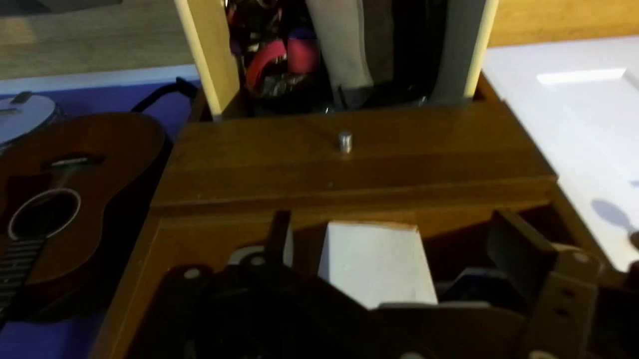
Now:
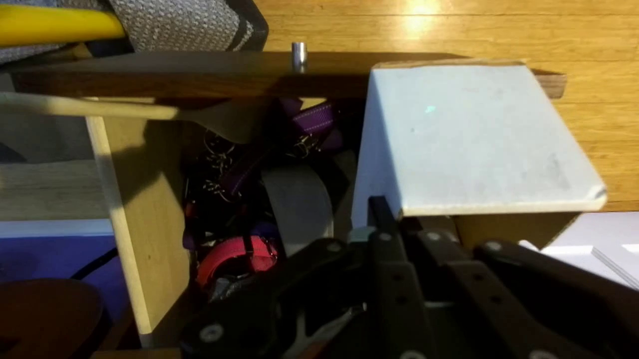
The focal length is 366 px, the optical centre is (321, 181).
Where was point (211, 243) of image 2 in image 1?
[255, 47]
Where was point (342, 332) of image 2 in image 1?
on the gripper
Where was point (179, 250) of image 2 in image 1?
[229, 56]
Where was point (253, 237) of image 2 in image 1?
[291, 41]
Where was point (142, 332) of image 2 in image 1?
[213, 113]
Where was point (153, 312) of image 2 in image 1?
[219, 97]
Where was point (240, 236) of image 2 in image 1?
[280, 40]
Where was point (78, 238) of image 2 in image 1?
[120, 88]
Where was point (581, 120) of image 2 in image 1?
out of view
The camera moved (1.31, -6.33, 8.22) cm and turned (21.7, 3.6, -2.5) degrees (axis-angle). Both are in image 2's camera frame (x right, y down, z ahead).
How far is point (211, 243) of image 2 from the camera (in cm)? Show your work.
Match in image 1: (255, 47)
Lens distortion: small
With the camera's turn undone = (255, 47) rotated by (-21.7, -3.6, 2.5) degrees = (238, 187)
Parallax in y = 187 - 243 = -56 px
Pixels from centre = 187 - 181 = 6 px
Depth = (focal length * move down - pixels from centre * move ahead) / parallax = (366 * (-6.33) - 6 * 8.22) / (-56) = (-2316.78 - 49.32) / (-56) = -2366.1 / (-56) = 42.3 cm
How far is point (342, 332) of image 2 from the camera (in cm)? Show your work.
Match in image 1: it moves with the camera, so can't triangulate
Estimated depth ~ 8.8 cm
